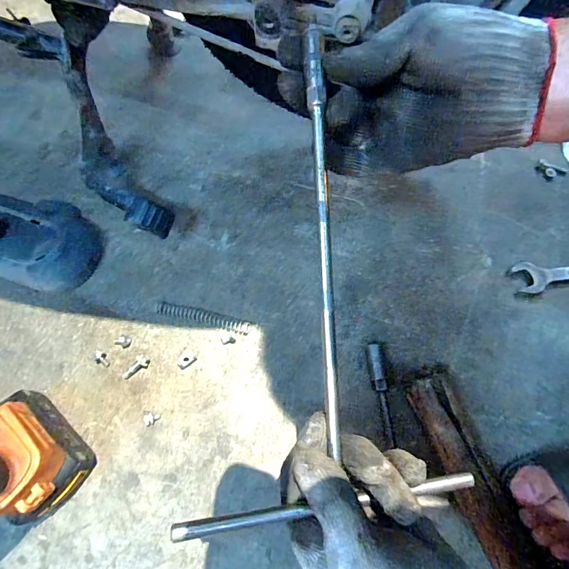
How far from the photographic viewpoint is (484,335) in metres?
0.430

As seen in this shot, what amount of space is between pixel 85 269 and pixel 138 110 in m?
0.264

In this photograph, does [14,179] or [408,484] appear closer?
[408,484]

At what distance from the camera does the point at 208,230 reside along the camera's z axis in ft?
1.598

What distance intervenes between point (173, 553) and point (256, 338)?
0.732 feet

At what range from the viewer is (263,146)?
530mm

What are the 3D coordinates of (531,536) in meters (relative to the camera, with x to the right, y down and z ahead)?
(0.223, 0.227, 0.338)

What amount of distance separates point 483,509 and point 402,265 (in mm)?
262

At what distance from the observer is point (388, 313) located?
442 millimetres

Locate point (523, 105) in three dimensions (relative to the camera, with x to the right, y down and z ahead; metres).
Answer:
(0.130, -0.097, 0.204)

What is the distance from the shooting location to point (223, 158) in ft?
1.742

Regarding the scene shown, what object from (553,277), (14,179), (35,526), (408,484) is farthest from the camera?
(14,179)

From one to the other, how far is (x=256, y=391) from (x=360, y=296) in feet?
0.539

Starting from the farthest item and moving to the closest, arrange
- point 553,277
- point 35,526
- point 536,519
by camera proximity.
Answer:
point 553,277, point 35,526, point 536,519

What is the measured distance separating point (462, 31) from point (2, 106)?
0.653 metres

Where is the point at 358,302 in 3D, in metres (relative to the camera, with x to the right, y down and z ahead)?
(0.089, 0.021, 0.447)

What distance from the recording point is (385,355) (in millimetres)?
423

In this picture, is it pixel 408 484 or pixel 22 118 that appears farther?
pixel 22 118

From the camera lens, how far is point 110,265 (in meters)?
0.477

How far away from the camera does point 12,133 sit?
1.831ft

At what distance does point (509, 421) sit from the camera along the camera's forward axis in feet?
1.298

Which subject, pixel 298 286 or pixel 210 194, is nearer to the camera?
pixel 298 286

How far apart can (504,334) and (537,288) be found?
6.8 centimetres
